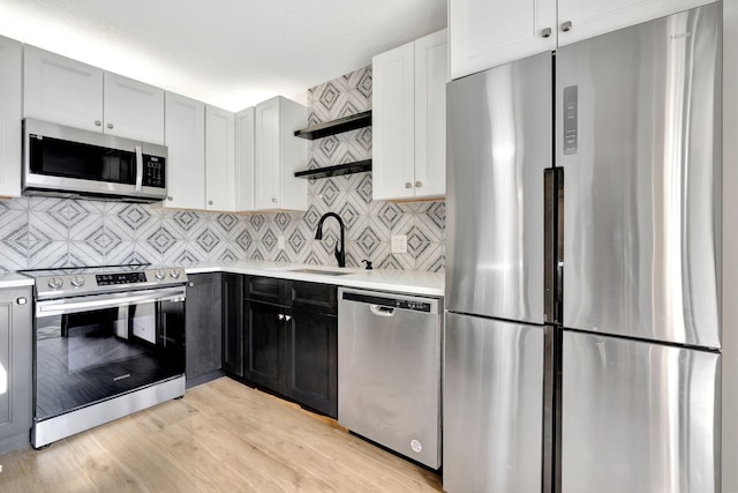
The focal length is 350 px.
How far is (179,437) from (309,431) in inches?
30.0

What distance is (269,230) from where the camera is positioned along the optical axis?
349 cm

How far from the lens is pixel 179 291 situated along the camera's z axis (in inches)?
100

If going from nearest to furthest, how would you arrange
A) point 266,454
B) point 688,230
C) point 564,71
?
1. point 688,230
2. point 564,71
3. point 266,454

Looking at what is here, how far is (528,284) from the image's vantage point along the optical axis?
133 cm

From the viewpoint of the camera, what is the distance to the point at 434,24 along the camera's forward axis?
2184mm

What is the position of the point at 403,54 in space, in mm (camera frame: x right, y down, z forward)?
(213, -1196, 2164)

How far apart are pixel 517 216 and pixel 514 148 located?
268mm

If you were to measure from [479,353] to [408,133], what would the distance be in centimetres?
135

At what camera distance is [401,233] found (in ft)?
8.32

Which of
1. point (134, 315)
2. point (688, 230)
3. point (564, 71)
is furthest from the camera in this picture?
point (134, 315)

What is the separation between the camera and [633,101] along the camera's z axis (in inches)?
44.6

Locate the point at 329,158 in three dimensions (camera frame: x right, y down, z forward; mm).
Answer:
(-344, -759, 2998)

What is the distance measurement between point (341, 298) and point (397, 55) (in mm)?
1555

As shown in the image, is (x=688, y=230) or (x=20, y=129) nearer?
(x=688, y=230)

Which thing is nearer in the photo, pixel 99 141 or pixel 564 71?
pixel 564 71

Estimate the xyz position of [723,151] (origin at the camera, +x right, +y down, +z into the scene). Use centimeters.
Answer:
(115, -31, 112)

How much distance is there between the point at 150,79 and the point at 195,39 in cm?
93

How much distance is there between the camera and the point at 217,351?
283 centimetres

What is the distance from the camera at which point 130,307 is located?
2289mm

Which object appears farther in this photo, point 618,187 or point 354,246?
point 354,246

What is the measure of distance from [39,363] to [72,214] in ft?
3.78

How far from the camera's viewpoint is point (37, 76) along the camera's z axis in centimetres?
213
